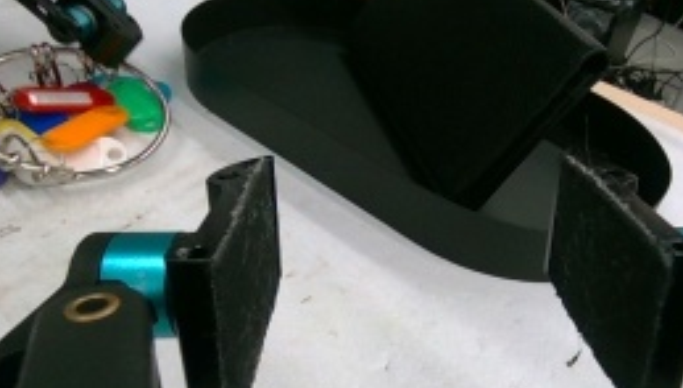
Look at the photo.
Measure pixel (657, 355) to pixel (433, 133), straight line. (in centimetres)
Pixel (657, 355) and pixel (433, 133) are 22.3 cm apart.
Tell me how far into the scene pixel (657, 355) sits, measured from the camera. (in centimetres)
The depth of pixel (657, 355) is 7.8 cm.
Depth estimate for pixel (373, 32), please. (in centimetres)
The camera is separated from pixel (373, 32) by 37.1 cm.
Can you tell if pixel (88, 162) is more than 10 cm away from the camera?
Yes.
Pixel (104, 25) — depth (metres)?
From where the picture was taken, pixel (104, 25) is about 0.290 m away.
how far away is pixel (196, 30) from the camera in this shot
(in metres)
The z-distance from the camera to pixel (196, 30) is 0.371 m.
